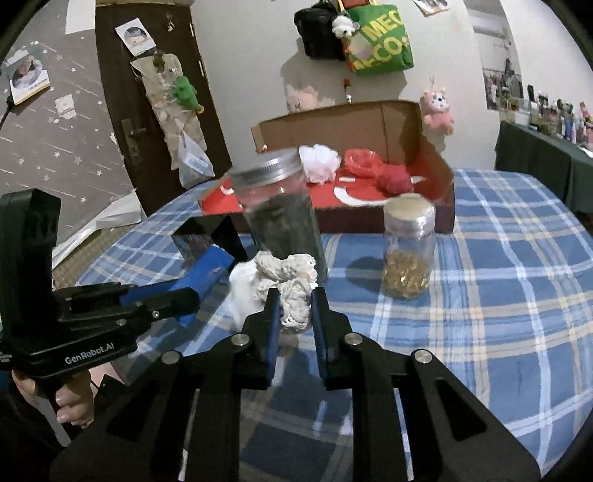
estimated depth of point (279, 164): 14.6 cm
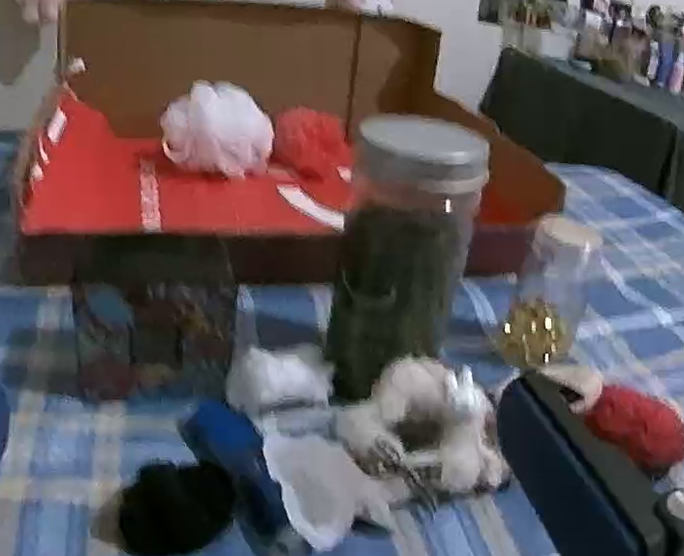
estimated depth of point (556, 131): 130.6 cm
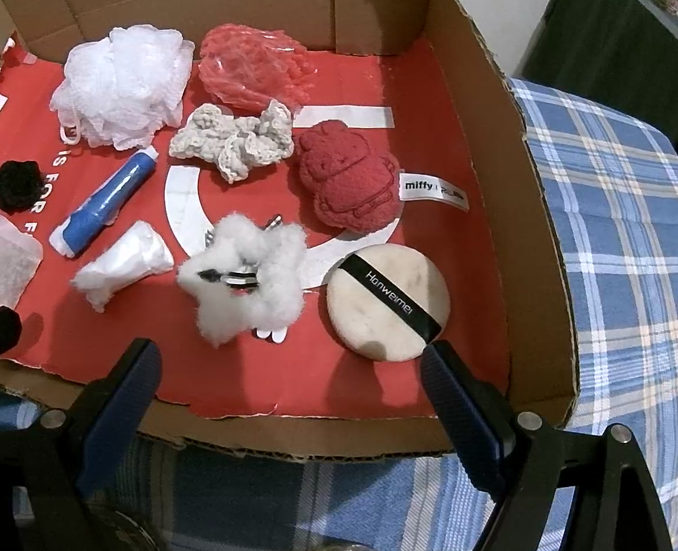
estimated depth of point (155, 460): 13.5 cm
